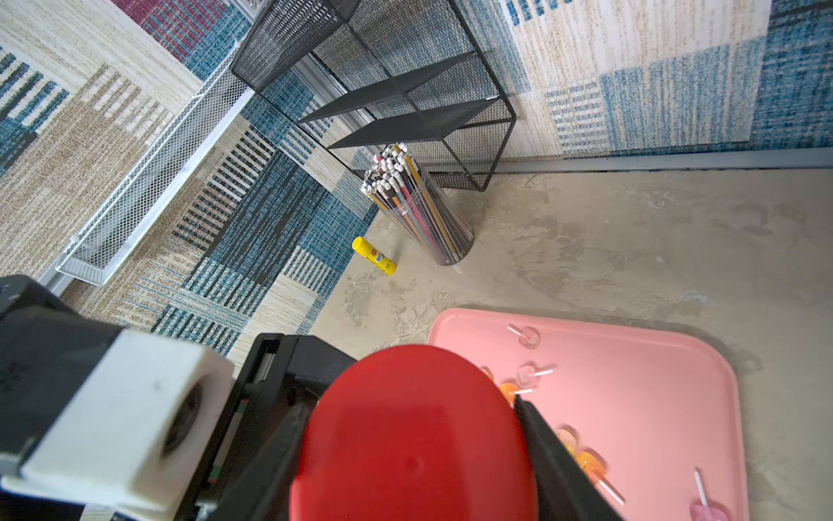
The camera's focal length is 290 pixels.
State the distance between the gripper fingertips and the pencil cup at pixel x=423, y=212. Reply in plain English.
Answer: That's about 33.8 cm.
